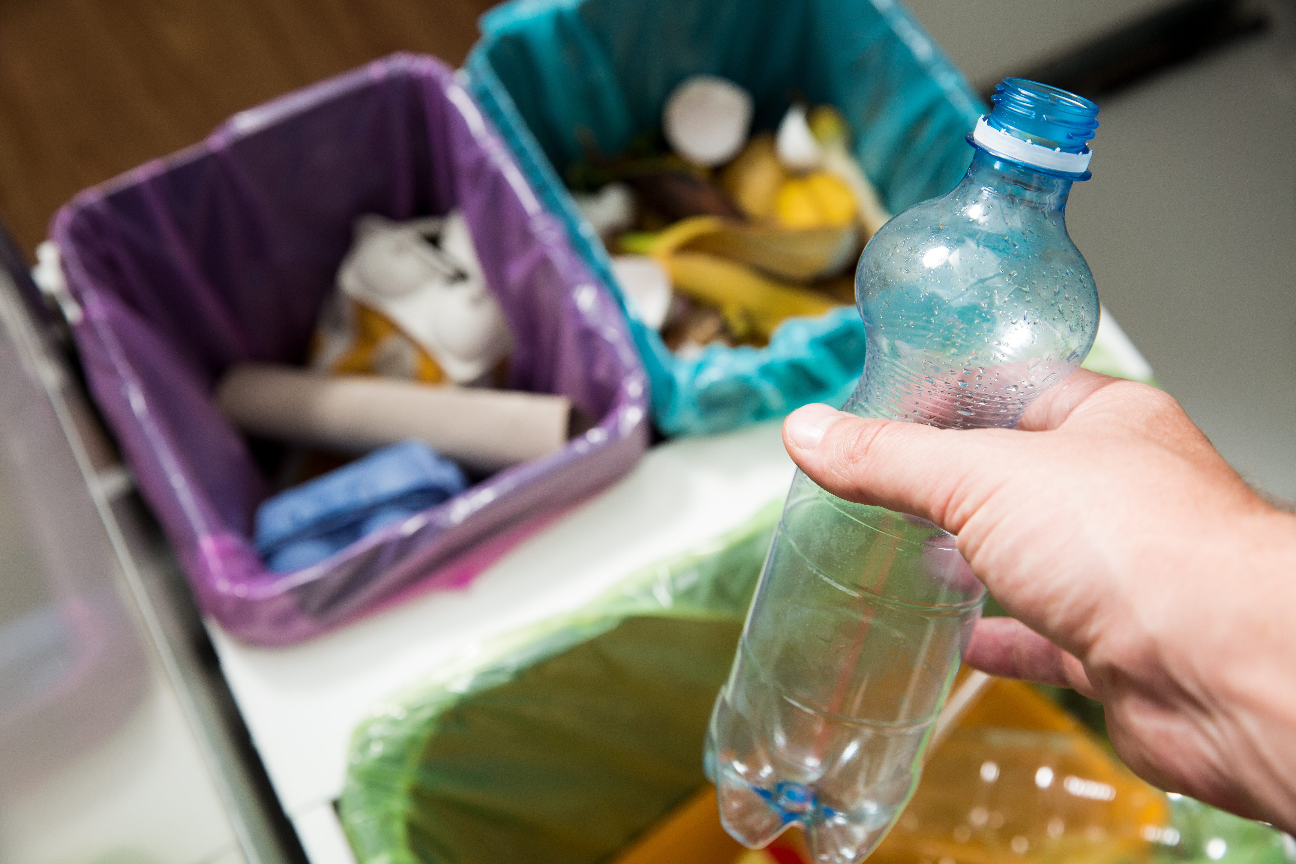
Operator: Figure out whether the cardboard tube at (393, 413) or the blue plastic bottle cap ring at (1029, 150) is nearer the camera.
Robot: The blue plastic bottle cap ring is nearer.
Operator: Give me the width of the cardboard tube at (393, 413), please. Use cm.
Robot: Maybe 3.4cm.
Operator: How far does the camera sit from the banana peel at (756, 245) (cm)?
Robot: Approximately 63.9cm.
